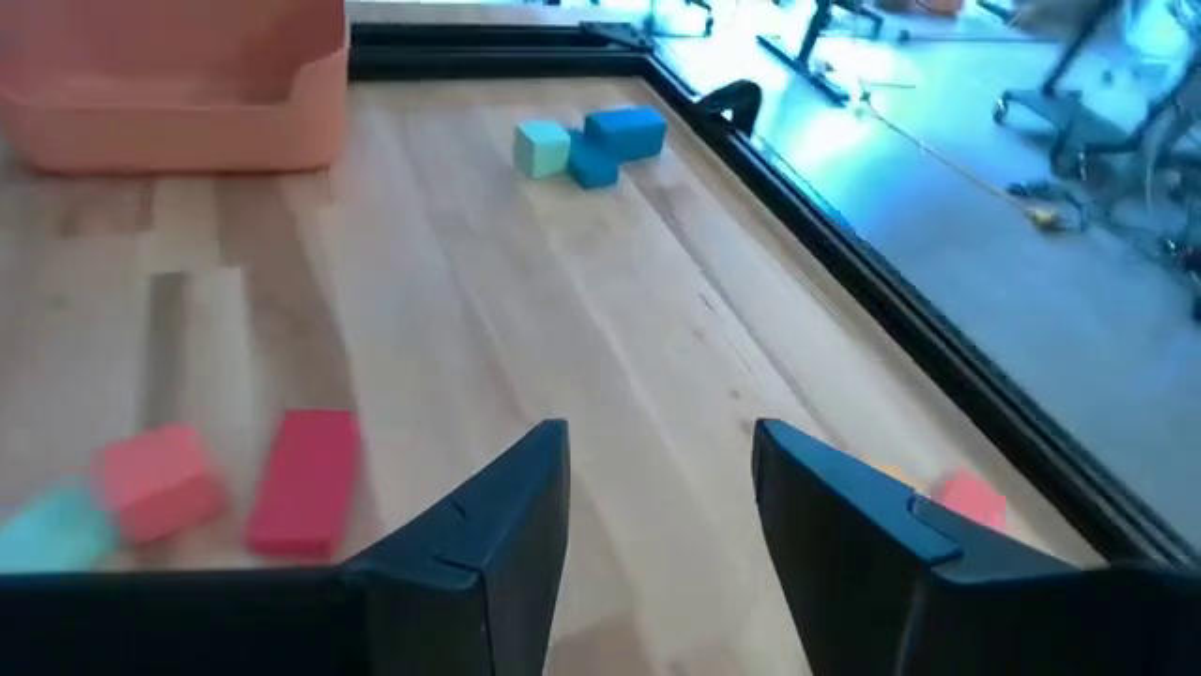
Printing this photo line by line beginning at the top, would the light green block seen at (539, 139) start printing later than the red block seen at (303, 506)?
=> no
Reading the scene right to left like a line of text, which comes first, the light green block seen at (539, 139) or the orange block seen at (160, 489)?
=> the light green block
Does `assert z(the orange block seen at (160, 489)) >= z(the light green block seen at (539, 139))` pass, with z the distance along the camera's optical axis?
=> no
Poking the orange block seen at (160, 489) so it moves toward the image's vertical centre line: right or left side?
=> left
